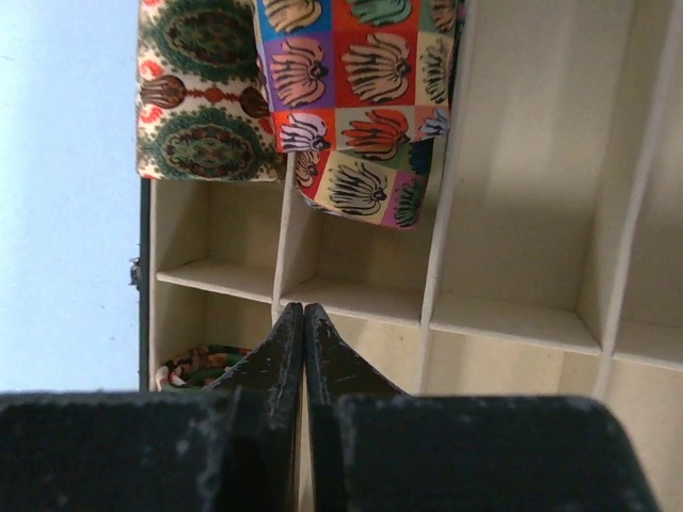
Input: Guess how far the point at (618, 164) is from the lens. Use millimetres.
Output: About 165 mm
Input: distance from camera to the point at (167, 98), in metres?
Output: About 0.152 m
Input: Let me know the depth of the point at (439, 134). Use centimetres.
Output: About 14.9 cm
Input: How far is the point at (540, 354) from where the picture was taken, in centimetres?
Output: About 20.2 cm
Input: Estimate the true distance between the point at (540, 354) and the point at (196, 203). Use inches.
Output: About 6.6 in
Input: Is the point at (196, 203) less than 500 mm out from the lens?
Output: Yes
